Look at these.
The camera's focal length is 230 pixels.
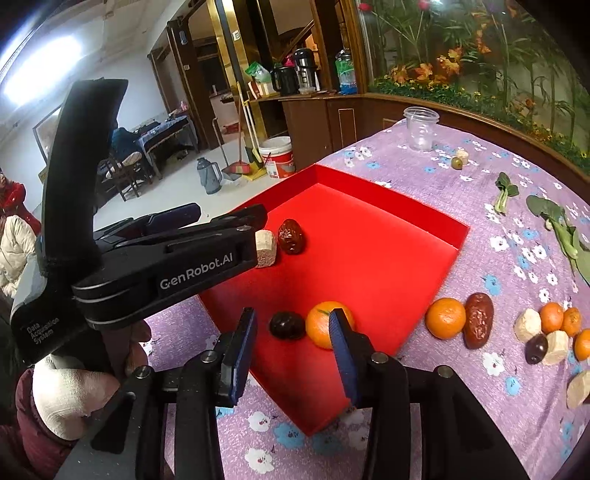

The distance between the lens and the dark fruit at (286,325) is 16.6 cm.
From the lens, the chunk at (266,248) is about 22.4 cm away.
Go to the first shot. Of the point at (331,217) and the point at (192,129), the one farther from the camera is the point at (192,129).
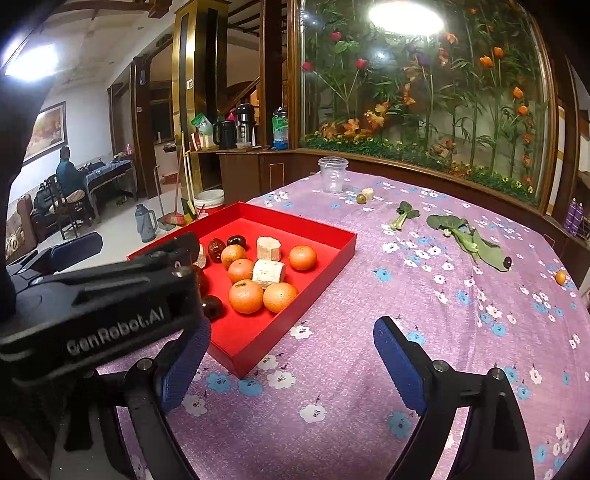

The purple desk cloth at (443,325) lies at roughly 20.0 cm from the camera.
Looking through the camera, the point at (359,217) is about 43.3 cm away.
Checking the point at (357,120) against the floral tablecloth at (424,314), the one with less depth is the floral tablecloth at (424,314).
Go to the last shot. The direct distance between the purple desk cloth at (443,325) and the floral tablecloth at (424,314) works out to 2.7 cm.
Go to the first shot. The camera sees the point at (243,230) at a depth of 10.2 cm.
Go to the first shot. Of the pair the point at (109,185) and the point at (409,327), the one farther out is the point at (109,185).
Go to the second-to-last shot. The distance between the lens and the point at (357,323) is 17.6 cm.
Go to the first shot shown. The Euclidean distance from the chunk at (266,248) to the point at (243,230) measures 12.2 cm.
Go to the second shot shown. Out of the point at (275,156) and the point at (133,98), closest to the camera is the point at (275,156).
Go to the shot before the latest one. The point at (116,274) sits 6.2 cm from the camera.
